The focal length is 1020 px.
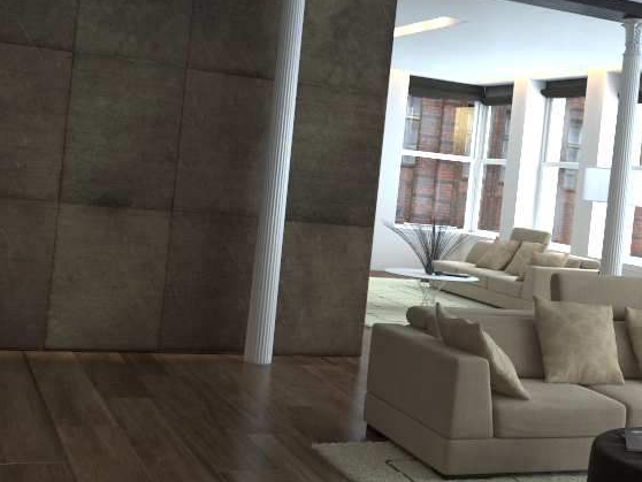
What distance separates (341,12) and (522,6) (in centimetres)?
201

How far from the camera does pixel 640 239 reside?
12.1 metres

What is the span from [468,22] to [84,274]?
475 cm

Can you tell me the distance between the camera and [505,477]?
4838 mm

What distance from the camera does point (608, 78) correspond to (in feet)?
40.6

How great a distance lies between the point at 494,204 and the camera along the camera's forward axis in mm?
15453

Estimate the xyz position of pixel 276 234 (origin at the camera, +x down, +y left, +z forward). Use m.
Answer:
(-0.05, 0.31, 7.21)

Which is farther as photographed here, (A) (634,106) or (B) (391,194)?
(B) (391,194)

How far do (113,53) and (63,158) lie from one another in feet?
2.55

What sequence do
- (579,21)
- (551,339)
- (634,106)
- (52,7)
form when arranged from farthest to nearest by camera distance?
1. (579,21)
2. (634,106)
3. (52,7)
4. (551,339)

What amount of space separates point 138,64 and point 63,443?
3.04 m

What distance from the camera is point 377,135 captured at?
7727mm

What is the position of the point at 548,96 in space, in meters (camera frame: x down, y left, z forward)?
(-2.03, -3.18, 14.02)

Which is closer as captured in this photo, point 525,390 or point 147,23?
point 525,390

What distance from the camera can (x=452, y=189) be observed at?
52.2ft

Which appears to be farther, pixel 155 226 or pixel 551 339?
pixel 155 226

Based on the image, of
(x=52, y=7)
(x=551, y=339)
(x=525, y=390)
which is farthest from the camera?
(x=52, y=7)

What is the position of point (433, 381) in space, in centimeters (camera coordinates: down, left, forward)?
(67, -53, 485)

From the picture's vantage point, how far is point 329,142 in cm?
760

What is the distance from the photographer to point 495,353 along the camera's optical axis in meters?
4.83

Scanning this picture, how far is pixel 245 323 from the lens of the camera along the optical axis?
7.52 m

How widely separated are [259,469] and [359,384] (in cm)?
215

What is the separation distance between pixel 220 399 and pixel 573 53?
6832mm
